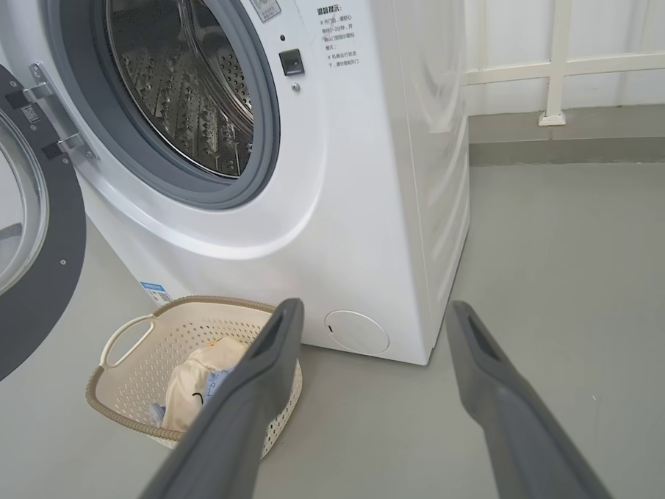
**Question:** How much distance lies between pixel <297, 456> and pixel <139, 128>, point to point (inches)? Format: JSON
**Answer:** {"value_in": 20.7}

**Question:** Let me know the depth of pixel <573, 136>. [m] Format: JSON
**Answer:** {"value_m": 0.870}

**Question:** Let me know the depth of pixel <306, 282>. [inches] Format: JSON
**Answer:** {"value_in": 20.1}

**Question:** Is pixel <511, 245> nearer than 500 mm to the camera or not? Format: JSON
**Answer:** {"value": false}

